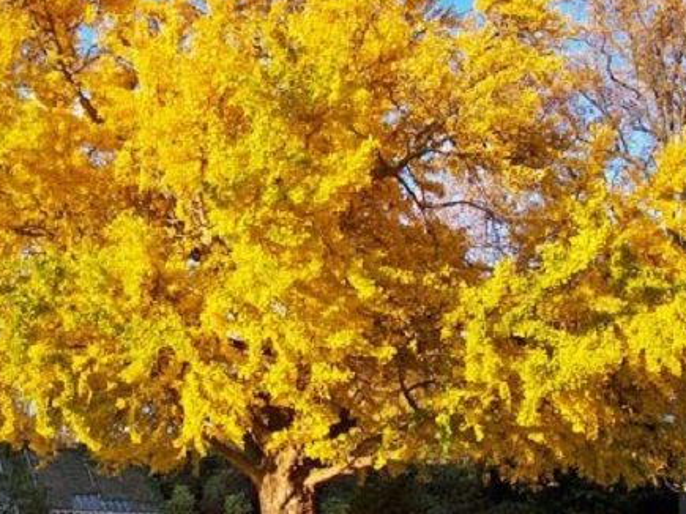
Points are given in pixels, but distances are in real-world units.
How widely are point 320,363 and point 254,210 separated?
192 centimetres

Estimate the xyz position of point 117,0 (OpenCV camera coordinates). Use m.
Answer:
(-3.20, -3.64, 14.26)

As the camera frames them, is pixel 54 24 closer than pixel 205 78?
No

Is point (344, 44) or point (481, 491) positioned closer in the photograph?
point (344, 44)

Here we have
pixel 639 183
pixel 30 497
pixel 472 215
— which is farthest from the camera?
pixel 30 497

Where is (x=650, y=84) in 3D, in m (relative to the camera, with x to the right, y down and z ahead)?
(7.21, -4.05, 23.75)

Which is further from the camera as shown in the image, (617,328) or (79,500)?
(79,500)

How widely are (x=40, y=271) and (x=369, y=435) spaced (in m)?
4.83

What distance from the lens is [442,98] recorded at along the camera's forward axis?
1289cm

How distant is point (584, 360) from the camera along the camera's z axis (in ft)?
36.3

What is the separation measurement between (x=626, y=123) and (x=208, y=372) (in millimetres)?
16062

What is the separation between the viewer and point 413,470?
901 inches

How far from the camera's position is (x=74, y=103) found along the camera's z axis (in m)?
14.1

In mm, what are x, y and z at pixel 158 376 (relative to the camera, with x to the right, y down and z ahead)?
(-2223, 1433, 12230)

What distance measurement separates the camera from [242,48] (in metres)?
12.7

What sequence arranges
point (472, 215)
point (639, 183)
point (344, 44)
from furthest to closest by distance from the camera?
point (472, 215)
point (639, 183)
point (344, 44)

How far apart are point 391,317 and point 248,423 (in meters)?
2.27

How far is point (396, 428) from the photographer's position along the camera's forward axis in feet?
42.7

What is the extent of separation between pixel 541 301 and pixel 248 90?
13.5 feet

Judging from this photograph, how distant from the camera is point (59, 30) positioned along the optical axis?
14079 mm

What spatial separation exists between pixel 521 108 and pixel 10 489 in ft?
47.6

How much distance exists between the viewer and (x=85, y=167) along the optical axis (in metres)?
12.9

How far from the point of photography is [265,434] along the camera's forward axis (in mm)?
14961
